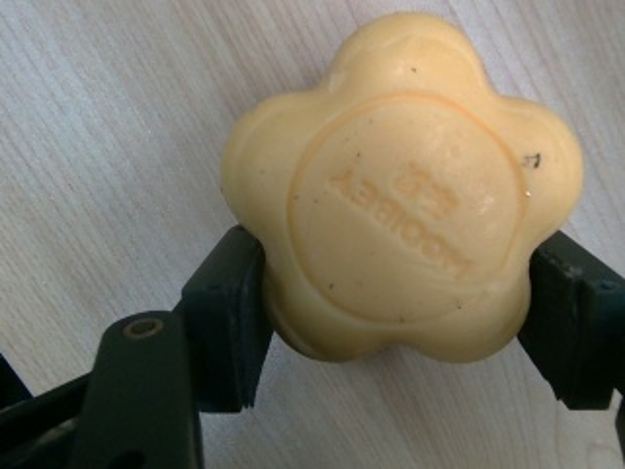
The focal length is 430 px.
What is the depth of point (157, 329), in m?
0.067
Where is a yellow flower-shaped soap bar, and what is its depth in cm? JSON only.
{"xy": [403, 174], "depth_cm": 6.6}
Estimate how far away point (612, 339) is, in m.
0.071
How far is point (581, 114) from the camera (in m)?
0.100
